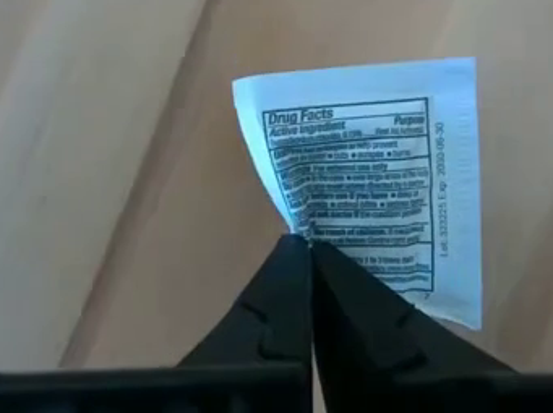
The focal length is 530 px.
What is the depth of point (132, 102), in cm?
12.3
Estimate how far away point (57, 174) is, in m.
0.12
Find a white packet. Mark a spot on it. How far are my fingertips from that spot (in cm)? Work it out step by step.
Where the fingertips would meet: pixel (316, 263), depth ≈ 11.0 cm
White packet: pixel (362, 133), depth ≈ 10.5 cm
Ahead = object depth − fingertip depth = 10.5 − 11.0 = -0.5 cm
Right of the fingertips ≈ 0.9 cm
Down from the fingertips ≈ -2.7 cm
Total distance = √(ahead² + right² + down²) = √((-0.5)² + 0.9² + (-2.7)²) = 2.9 cm
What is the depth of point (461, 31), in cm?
12.6
